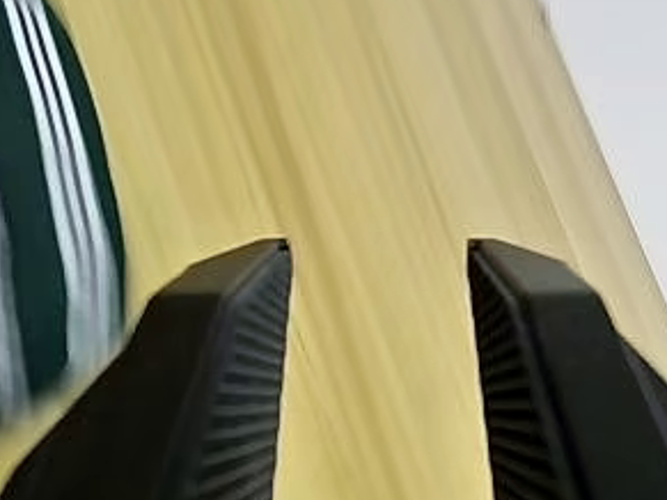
- Point (480, 154) to point (230, 358), how far, in inches? No need to be exact. Don't use digits.
- Fourteen inches
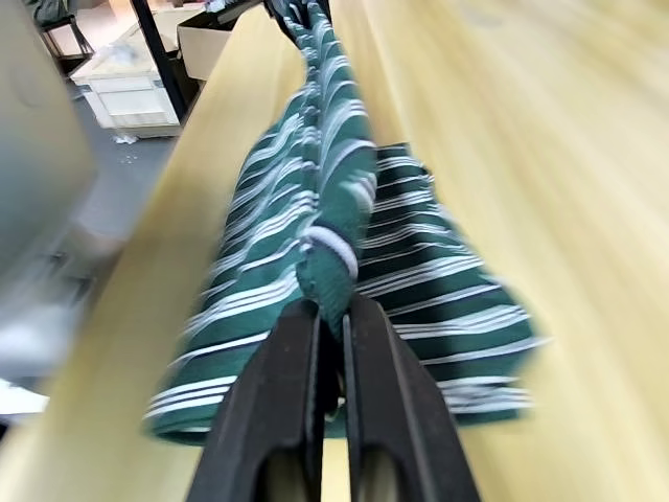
- Point (218, 300) to point (337, 230), how far, in inches? No need to be exact. Don't use digits.
- Five inches
